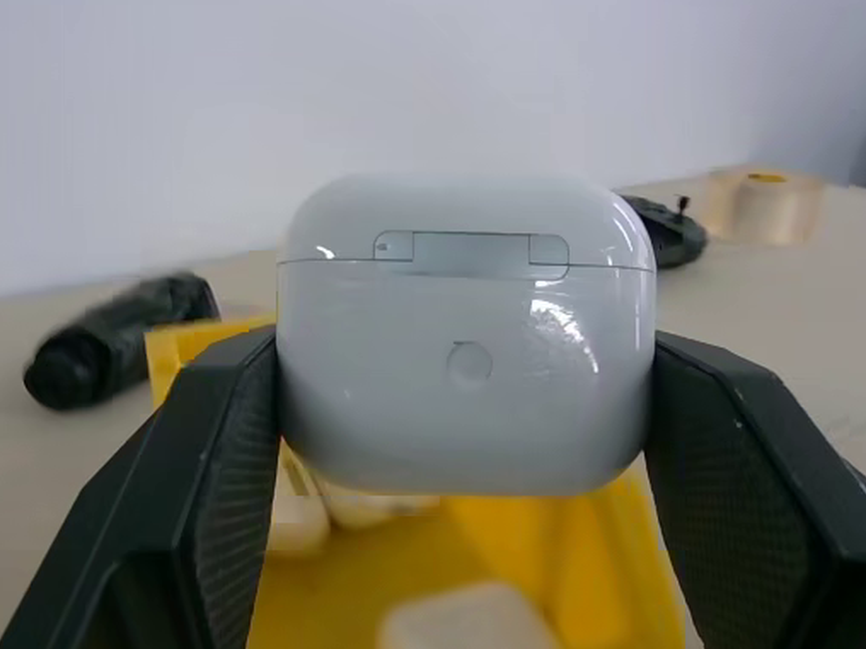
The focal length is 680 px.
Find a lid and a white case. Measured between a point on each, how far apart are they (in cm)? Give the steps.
Lid: at (365, 215), depth ≈ 9.0 cm
White case: at (467, 322), depth ≈ 8.8 cm
Difference across the image ≈ 2.0 cm
Depth difference = 9.0 - 8.8 = 0.2 cm
Distance = √(difference across the image² + depth difference²) = √(2.0² + 0.2²) = 2.0 cm
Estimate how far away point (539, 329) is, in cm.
8.8
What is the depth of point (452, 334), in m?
0.088
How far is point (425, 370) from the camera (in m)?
0.088
